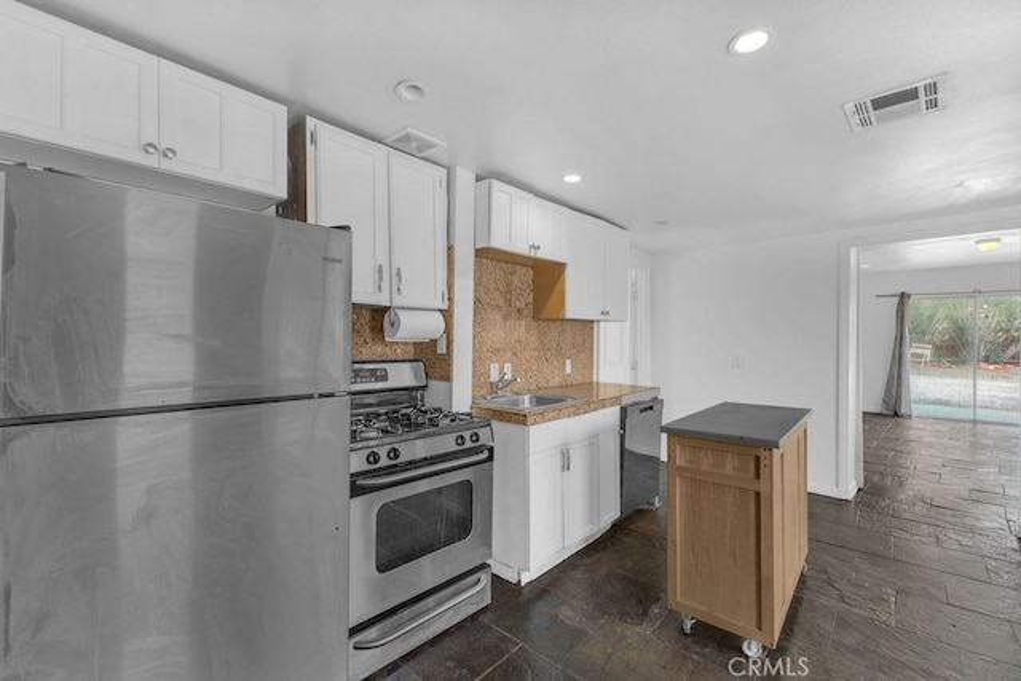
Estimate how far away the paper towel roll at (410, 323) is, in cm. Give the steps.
Edges: (382, 325), (445, 325)
Actual size ~ 33.1 cm
Size in pixels = 445 - 382 = 63 px
Focal length ~ 470 px
Distance from the camera = focal length * actual size / size in pixels = 470 * 33.1 / 63 = 246.9 cm
